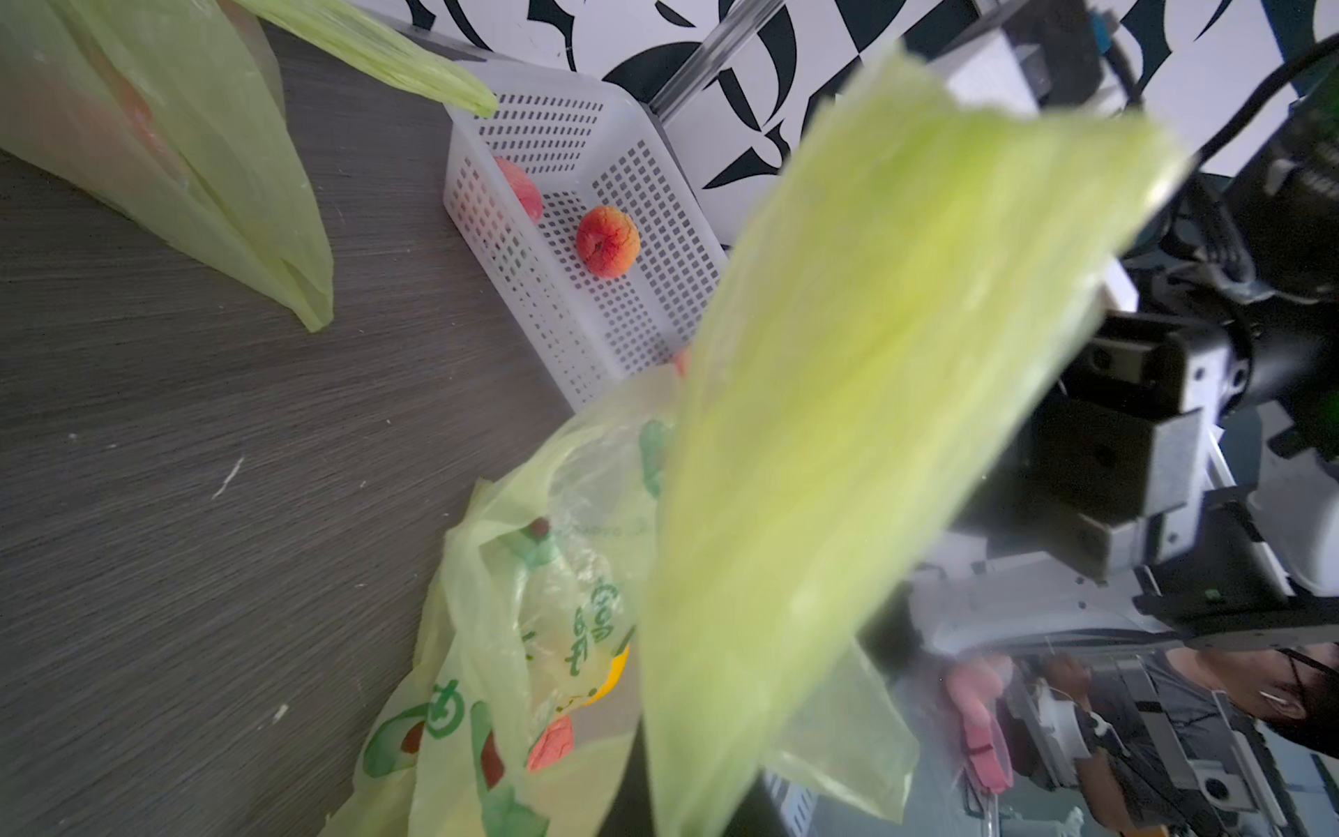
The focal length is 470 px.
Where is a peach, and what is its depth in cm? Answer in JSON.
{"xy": [607, 234], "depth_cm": 47.4}
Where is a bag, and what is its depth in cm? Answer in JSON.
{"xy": [141, 94], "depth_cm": 18.7}
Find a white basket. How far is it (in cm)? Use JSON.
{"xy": [569, 126], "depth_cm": 46.6}
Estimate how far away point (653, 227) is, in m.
0.545
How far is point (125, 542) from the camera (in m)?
0.215
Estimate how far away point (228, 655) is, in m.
0.226
